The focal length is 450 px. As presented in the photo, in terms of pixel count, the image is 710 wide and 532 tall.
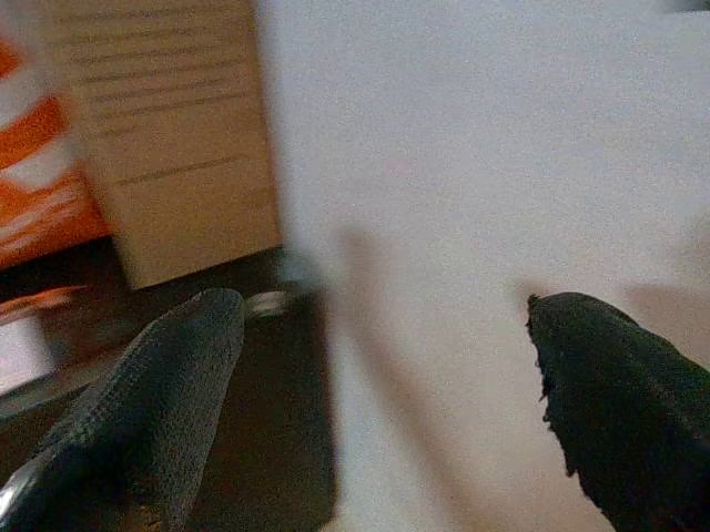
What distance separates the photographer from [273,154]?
0.486m

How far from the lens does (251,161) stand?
1.563 ft

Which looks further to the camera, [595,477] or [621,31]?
[621,31]

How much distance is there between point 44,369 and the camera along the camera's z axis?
40.4cm

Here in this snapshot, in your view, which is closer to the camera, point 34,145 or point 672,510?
point 672,510

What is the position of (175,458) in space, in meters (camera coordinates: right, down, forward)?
(-0.026, 0.029, 0.066)

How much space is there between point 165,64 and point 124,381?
0.399 m

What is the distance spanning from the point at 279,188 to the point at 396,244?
197 mm

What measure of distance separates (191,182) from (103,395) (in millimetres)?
426

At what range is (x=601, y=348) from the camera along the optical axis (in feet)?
0.254

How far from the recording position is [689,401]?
0.063m

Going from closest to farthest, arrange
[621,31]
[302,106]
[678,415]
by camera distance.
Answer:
[678,415], [621,31], [302,106]

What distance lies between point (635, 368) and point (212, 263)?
490 millimetres

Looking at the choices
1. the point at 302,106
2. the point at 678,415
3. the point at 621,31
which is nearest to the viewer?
the point at 678,415

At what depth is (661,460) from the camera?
0.209ft

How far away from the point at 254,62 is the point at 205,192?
5.44 inches

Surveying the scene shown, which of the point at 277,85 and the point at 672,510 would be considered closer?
the point at 672,510

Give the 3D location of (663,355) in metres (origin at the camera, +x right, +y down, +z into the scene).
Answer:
(0.050, 0.015, 0.072)

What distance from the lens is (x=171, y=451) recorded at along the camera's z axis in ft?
0.213

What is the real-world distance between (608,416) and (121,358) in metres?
0.079

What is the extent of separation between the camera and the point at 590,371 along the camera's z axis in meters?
0.078

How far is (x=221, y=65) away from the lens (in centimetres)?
41.4

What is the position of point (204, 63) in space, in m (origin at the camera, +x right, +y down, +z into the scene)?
(-0.136, -0.179, 0.406)
